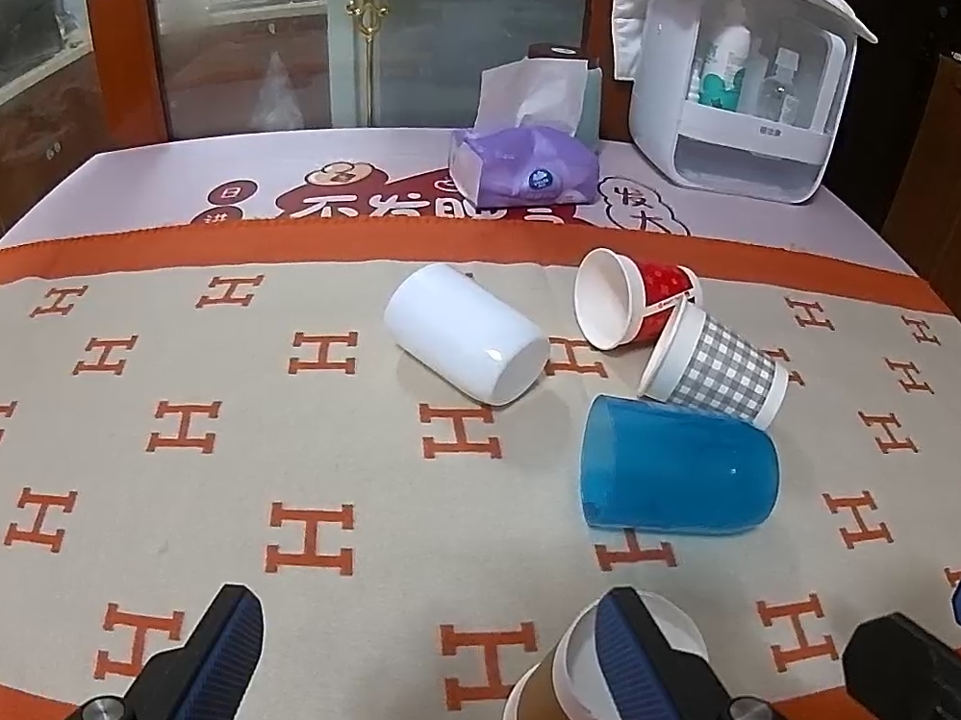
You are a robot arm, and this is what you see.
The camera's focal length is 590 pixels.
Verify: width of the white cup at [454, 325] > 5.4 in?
No.
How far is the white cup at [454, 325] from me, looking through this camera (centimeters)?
36.1 cm.
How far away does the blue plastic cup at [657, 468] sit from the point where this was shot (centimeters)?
28.3 cm.
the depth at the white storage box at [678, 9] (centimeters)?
50.1 cm.
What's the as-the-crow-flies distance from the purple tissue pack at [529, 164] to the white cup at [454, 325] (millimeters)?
293 mm.
